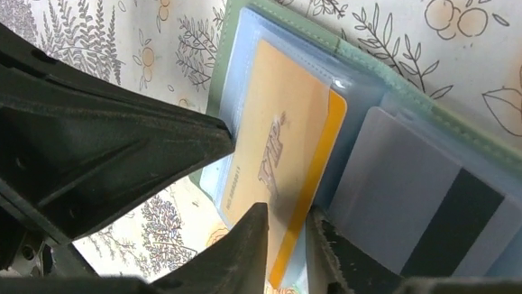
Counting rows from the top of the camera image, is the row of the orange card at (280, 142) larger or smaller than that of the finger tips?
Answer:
The row number is smaller for the orange card at (280, 142).
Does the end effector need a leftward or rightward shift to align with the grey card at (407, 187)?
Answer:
Hmm, right.
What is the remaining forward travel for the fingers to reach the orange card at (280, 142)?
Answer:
About 1.8 cm along the axis.
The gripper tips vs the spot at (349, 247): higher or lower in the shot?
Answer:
In the shot, the gripper tips appear higher than the spot at (349, 247).
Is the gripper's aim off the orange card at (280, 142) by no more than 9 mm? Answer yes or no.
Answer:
no
